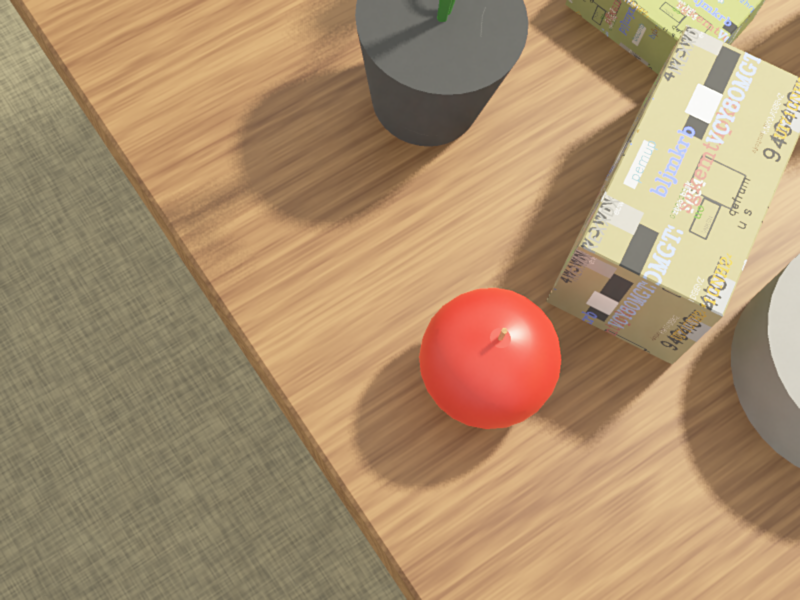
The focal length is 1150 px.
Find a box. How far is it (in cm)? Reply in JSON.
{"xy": [683, 198], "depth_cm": 51.7}
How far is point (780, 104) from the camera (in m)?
0.538
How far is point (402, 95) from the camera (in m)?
0.538
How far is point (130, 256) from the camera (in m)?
1.250
